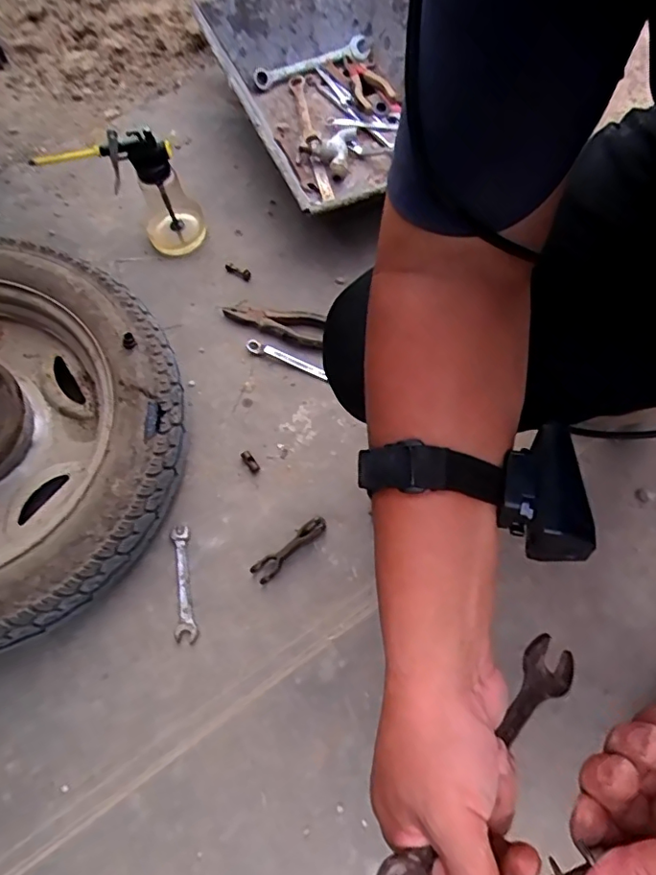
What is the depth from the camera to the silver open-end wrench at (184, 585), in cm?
55.0
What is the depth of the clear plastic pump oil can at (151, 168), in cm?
67.5
